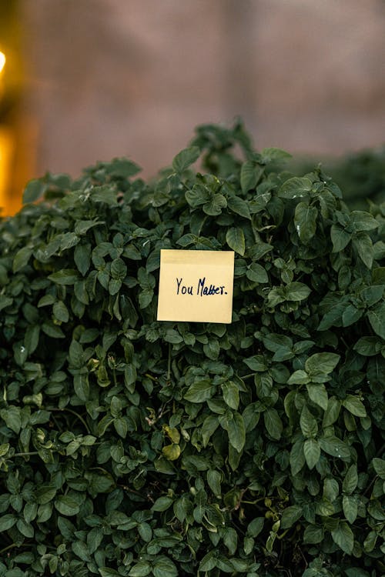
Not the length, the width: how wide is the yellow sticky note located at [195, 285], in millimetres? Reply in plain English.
The estimated width of the yellow sticky note located at [195, 285] is 75 millimetres.
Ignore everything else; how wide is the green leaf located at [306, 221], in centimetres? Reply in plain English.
Side to side, the width of the green leaf located at [306, 221] is about 2.2 centimetres.
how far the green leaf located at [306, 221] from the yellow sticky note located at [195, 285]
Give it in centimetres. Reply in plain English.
The Euclidean distance from the green leaf located at [306, 221] to the yellow sticky note located at [195, 285] measures 13.2 centimetres.
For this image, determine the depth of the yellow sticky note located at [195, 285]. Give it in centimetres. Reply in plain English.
From the lens, the yellow sticky note located at [195, 285] is about 85.4 centimetres away.
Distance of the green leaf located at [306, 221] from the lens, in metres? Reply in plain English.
The range from the camera to the green leaf located at [306, 221] is 0.822 metres.
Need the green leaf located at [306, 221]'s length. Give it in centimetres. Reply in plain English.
Judging from the image, the green leaf located at [306, 221] is about 4.1 centimetres long.
